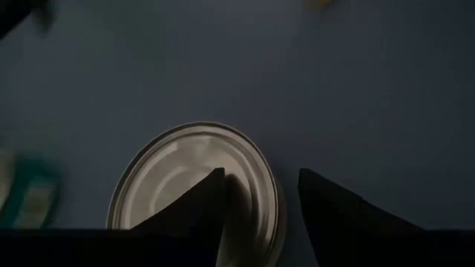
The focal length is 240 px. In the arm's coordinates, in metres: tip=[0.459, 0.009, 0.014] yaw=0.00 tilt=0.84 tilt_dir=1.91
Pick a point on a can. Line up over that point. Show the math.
Can: at (203, 145)
Going straight down, the gripper lands at: (263, 176)
Gap right in the image ≈ -0.029 m
Gap up in the image ≈ 0.017 m
Image right, in the arm's axes = (cos(yaw), sin(yaw)) = (cos(0.00), sin(0.00)) = (1.000, 0.000)
Image up, in the arm's axes = (-sin(yaw), cos(yaw)) = (0.000, 1.000)
Move = gap right * image right + gap up * image up = -0.029 * (1.000, 0.000) + 0.017 * (0.000, 1.000) = (-0.029, 0.017) m
Goal = tip + move = (0.459, 0.009) + (-0.029, 0.017) = (0.430, 0.026) m
Distance to move = sqrt((-0.029)^2 + 0.017^2) = 0.034 m
Lined up before the move (within 0.02 m)? 0.034 >= 0.02, so no
